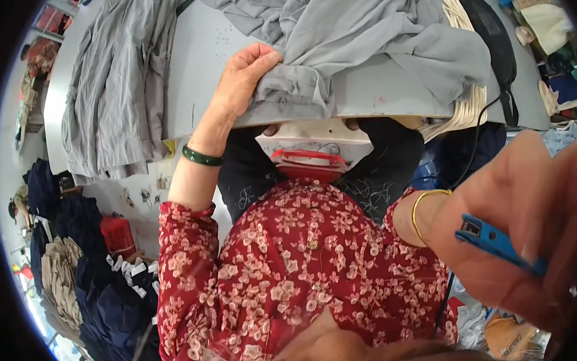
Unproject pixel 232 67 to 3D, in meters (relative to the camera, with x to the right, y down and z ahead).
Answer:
(-0.075, -0.146, 0.226)

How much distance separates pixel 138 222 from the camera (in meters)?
1.24

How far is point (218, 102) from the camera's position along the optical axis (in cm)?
23.9

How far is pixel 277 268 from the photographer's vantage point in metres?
0.23

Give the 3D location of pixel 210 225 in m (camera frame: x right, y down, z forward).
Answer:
(-0.130, 0.075, 0.314)

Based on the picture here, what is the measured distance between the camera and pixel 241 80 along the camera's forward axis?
227mm

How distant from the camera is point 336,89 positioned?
28.8cm

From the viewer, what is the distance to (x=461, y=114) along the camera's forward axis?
0.26 metres

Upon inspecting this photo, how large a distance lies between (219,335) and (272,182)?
0.37m

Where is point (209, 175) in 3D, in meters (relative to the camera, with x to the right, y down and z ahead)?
(-0.120, -0.007, 0.289)

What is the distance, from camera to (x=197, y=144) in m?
0.26

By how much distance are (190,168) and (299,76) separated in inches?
7.75

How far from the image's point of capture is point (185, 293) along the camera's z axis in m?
0.19

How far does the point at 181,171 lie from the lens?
26.7cm
